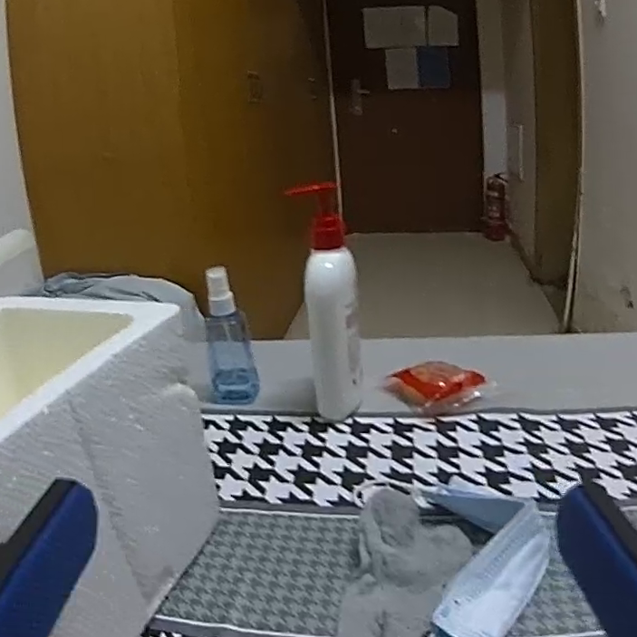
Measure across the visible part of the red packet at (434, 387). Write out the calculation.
Actual span ≈ 8.6 cm
Endpoints: (394, 397), (485, 376)
Apparent span = √((485 − 394)² + (397 − 376)²) = 93 px
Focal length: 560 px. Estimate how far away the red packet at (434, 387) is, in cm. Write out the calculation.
Distance = focal length × actual span ÷ apparent span = 560 × 8.6 ÷ 93 = 51.8 cm
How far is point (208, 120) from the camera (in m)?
1.589
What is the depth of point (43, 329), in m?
0.338
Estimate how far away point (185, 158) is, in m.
1.448
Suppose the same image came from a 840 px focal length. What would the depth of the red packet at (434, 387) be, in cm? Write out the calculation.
Distance = focal length × actual span ÷ apparent span = 840 × 8.6 ÷ 93 = 77.7 cm
